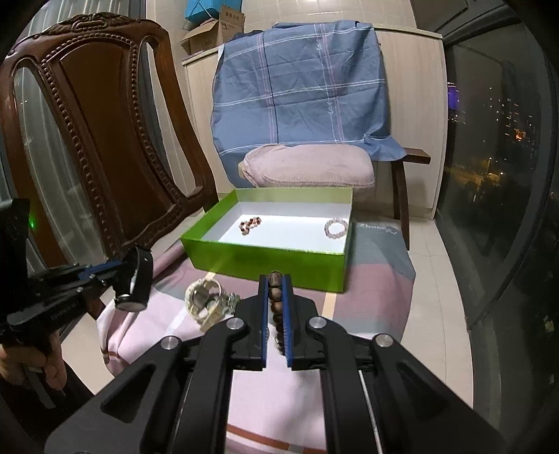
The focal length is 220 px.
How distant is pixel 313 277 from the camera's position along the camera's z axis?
0.933ft

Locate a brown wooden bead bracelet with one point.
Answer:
(275,297)

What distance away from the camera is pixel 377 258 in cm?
31.9

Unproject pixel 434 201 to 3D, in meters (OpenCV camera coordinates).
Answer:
(0.930, -0.154, 1.009)

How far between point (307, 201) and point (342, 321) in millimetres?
267

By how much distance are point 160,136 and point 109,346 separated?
131.2 cm

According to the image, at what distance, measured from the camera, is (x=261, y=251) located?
289 mm

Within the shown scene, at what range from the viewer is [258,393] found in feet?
0.588

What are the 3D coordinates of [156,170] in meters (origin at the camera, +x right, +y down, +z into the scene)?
(-0.233, -0.110, 0.361)

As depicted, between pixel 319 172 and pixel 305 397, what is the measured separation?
44.9cm

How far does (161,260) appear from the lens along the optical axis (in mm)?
356

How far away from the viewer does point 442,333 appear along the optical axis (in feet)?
1.713

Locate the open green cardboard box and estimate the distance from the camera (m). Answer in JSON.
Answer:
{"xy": [265, 256], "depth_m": 0.293}

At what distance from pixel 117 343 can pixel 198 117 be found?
1418mm

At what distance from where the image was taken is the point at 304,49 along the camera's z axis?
79.6 cm

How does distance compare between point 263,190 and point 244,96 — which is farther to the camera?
point 244,96

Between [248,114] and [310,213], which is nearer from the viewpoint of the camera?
[310,213]

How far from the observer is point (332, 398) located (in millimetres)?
39
